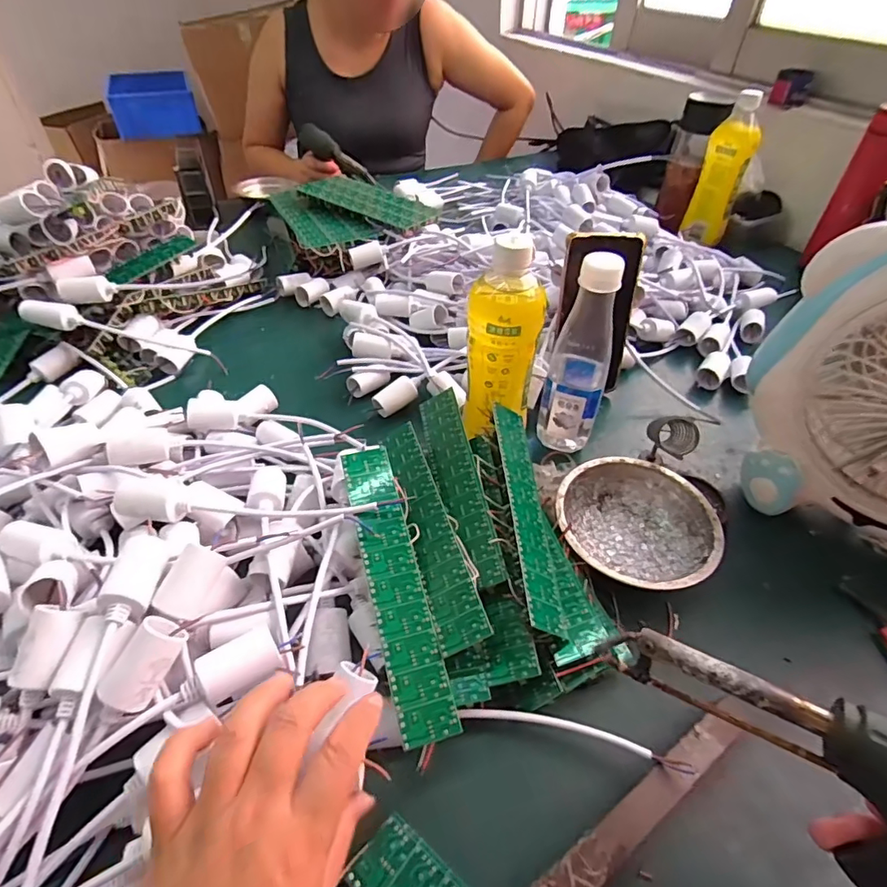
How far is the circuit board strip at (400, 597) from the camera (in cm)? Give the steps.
Endpoints: (365, 450), (433, 742)
Real size ≈ 20.6 cm
Apparent size = √((433 - 365)² + (742 - 450)²) = 300 px
Focal length ≈ 510 px
Depth = focal length × real size / apparent size = 510 × 20.6 / 300 = 35.0 cm
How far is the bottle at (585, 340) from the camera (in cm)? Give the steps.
Endpoints: (608, 251), (558, 452)
Real size ≈ 19.2 cm
Apparent size = √((608 - 558)² + (452 - 251)²) = 207 px
Depth = focal length × real size / apparent size = 510 × 19.2 / 207 = 47.3 cm
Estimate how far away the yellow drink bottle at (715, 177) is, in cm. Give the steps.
Endpoints: (756, 88), (694, 241)
Real size ≈ 26.0 cm
Apparent size = √((756 - 694)² + (241 - 88)²) = 165 px
Depth = focal length × real size / apparent size = 510 × 26.0 / 165 = 80.4 cm
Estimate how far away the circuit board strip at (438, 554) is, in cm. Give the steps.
Endpoints: (406, 423), (468, 647)
Real size ≈ 17.6 cm
Apparent size = √((468 - 406)² + (647 - 423)²) = 232 px
Depth = focal length × real size / apparent size = 510 × 17.6 / 232 = 38.7 cm
